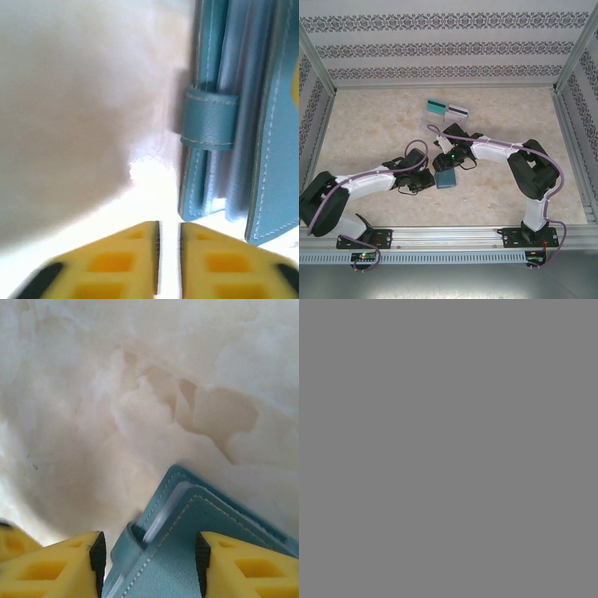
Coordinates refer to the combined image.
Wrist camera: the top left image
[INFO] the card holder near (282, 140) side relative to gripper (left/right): Right.
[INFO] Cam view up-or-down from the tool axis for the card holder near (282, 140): Up.
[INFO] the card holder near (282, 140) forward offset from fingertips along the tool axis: 2.0 cm.
